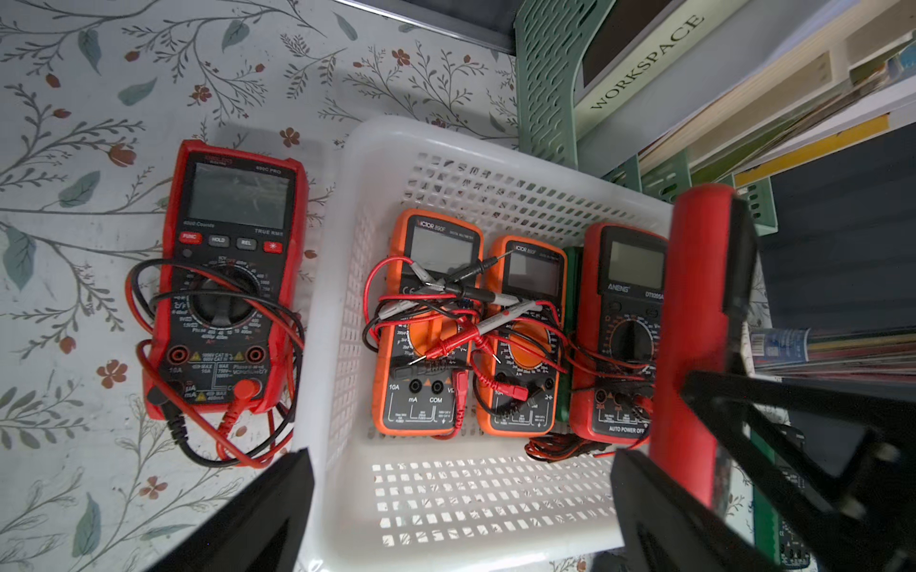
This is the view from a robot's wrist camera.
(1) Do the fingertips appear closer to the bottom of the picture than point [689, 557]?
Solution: No.
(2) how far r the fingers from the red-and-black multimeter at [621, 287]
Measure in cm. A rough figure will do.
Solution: The red-and-black multimeter at [621, 287] is 26 cm away.
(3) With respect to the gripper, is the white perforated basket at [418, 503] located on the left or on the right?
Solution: The answer is left.
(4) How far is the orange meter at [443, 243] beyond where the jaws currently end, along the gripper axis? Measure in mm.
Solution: The orange meter at [443, 243] is 197 mm ahead.
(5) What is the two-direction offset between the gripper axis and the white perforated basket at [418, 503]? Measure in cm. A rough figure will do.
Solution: Move 3 cm to the left and 14 cm down.
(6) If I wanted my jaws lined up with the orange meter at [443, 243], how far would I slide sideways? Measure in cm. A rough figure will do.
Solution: Estimate: 1 cm to the left.
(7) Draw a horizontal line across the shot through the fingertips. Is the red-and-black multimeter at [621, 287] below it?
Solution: No.
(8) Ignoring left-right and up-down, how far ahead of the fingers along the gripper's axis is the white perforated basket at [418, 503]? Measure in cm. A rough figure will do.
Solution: Still 7 cm.
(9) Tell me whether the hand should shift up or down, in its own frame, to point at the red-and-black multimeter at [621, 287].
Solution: Move down.
